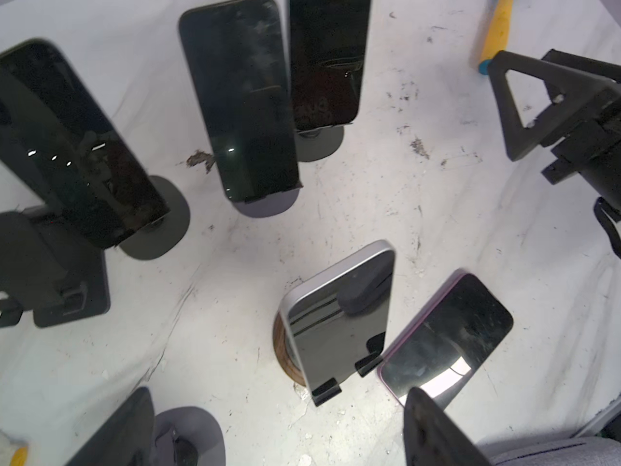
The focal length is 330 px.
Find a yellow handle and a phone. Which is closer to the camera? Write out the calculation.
Yellow handle: at (499, 30), depth: about 40.1 cm
Phone: at (457, 330), depth: about 34.2 cm
Comparison: 34.2 < 40.1
Closer to the camera: phone
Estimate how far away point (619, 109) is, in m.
0.211
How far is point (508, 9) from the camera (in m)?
0.410
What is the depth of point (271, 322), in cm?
33.9
